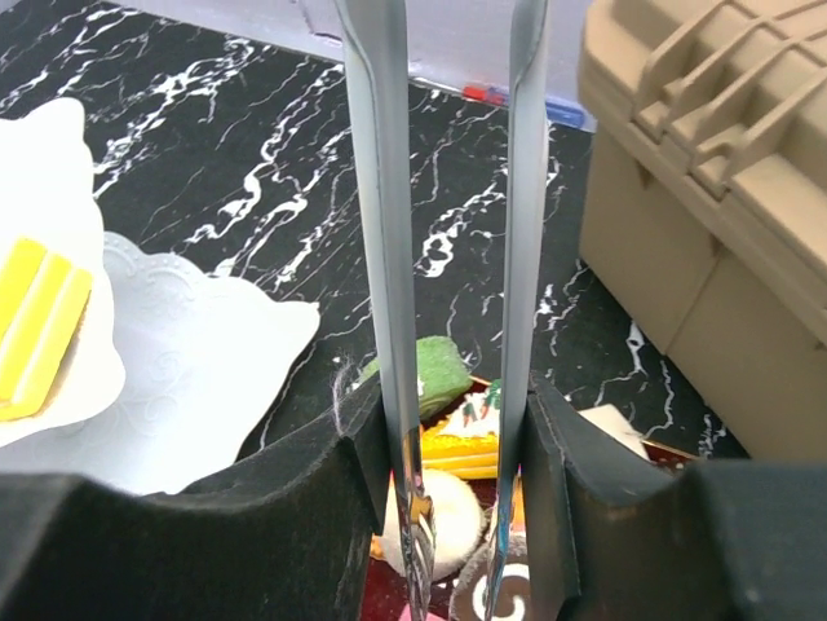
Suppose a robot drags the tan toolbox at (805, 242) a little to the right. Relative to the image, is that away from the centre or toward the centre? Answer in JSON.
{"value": "away from the centre"}
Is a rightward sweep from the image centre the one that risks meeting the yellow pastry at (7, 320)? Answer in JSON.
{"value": "no"}
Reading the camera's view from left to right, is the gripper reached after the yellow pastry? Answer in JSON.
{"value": "yes"}
